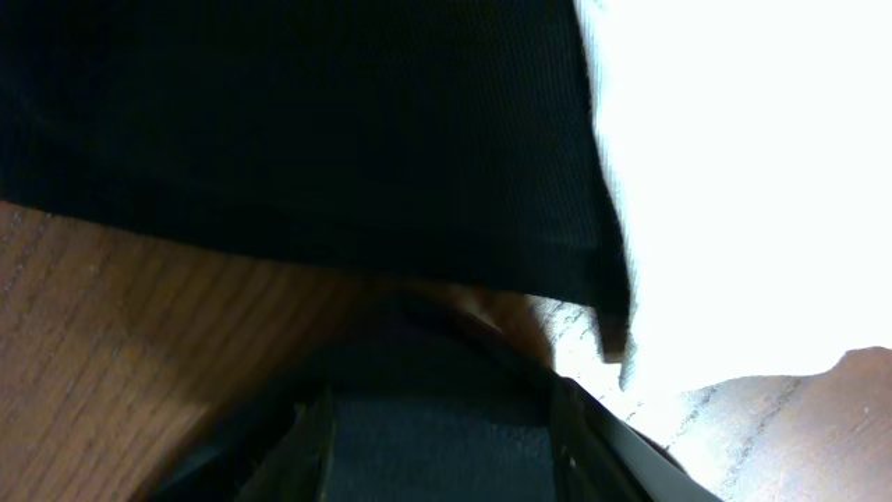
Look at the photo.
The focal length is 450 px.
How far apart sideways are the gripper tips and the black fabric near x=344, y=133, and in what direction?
left: 0.6 inches
